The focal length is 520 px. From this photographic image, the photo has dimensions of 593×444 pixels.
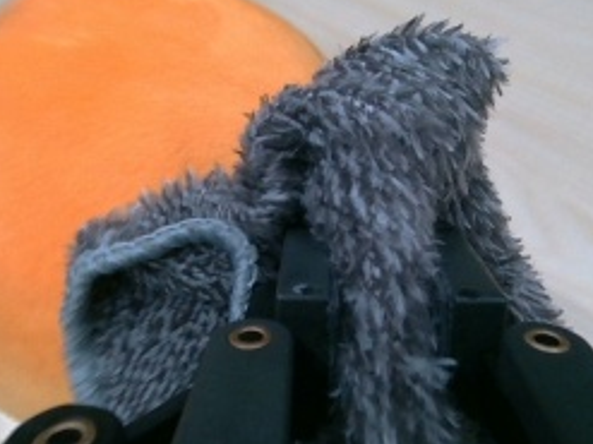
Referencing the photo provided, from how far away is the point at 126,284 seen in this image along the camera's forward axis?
93mm

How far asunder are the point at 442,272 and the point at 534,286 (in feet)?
0.098

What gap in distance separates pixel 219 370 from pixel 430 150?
4.6cm

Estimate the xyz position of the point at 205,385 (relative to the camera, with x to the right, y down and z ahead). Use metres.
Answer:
(-0.010, 0.019, 0.060)

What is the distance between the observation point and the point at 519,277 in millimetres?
95

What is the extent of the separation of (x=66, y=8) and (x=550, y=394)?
0.462 ft

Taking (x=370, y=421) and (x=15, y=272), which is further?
(x=15, y=272)

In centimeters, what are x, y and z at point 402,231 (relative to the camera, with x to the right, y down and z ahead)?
(1.5, 0.1, 7.5)

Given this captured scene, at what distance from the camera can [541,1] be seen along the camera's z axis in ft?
0.942

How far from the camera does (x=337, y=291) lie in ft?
0.252

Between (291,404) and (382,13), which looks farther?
(382,13)

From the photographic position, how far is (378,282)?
0.239 ft

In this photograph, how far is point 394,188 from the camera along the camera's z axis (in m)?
0.078

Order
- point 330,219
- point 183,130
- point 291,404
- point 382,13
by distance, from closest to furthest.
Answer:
point 291,404 → point 330,219 → point 183,130 → point 382,13

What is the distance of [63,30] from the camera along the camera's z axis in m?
0.134

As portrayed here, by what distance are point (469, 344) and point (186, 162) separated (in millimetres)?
60

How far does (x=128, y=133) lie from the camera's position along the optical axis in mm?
123

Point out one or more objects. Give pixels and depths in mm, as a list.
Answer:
- cloth (373, 154): 79 mm
- ball (73, 109): 125 mm
